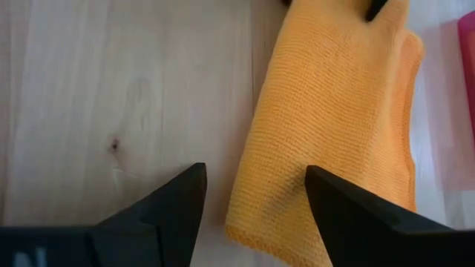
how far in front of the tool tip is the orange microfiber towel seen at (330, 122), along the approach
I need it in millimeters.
Still 23 millimeters.
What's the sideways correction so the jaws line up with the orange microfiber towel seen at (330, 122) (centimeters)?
For the orange microfiber towel seen at (330, 122): 3.7 centimeters right.
